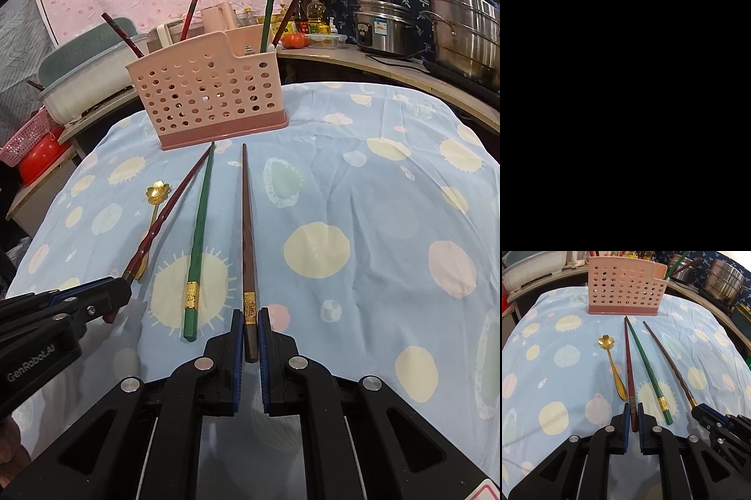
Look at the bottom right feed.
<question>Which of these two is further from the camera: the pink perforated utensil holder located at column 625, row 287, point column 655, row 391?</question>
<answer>The pink perforated utensil holder located at column 625, row 287.</answer>
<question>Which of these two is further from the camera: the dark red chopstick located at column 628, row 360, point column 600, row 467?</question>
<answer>The dark red chopstick located at column 628, row 360.</answer>
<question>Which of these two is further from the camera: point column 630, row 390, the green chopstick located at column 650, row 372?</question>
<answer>The green chopstick located at column 650, row 372.</answer>
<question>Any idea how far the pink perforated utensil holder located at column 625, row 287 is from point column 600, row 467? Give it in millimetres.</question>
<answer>Around 287 millimetres.</answer>
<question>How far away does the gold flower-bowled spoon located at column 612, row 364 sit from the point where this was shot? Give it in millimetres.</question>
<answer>Around 183 millimetres.</answer>
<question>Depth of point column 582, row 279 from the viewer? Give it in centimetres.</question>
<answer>Around 58.2 centimetres.</answer>
